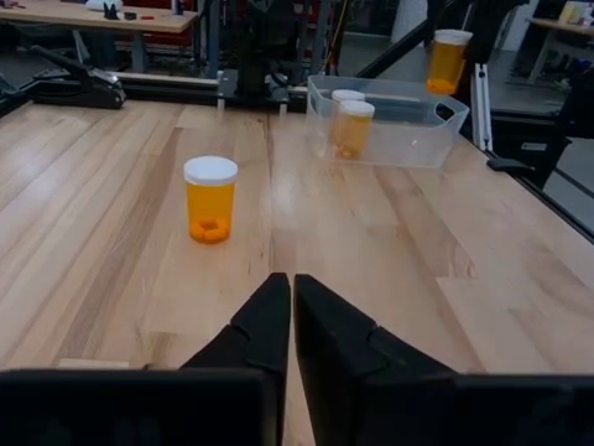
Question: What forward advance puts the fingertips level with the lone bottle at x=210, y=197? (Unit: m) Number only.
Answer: 0.233

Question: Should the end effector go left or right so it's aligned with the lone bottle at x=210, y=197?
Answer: left

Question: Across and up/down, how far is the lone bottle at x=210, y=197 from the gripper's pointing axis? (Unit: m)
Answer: left 0.053 and down 0.038

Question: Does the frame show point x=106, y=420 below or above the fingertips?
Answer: below

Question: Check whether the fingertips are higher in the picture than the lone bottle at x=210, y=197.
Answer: no

